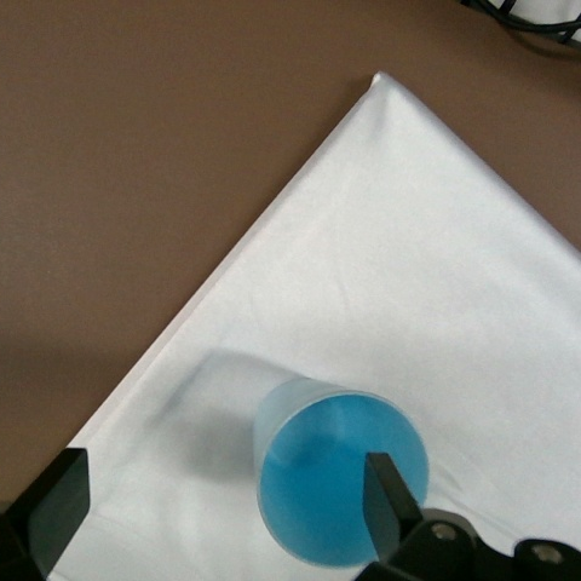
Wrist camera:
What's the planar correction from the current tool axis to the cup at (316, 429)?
Right by 4.6 centimeters; down by 2.8 centimeters

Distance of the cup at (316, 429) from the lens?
28.1 centimeters

